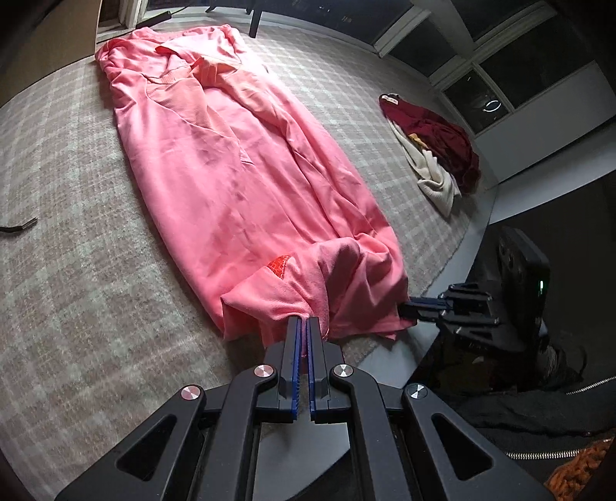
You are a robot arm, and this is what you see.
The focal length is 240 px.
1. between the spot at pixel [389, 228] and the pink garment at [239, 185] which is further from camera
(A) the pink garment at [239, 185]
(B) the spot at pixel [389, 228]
B
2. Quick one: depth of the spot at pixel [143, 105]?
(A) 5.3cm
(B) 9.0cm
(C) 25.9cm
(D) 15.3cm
D
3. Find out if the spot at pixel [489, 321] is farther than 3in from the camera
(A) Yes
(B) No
A
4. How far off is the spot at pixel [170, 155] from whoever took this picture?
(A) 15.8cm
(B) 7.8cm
A
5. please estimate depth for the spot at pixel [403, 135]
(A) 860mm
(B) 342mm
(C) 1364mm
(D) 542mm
B
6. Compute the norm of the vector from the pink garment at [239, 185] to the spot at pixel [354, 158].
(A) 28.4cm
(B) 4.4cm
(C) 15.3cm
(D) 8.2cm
C
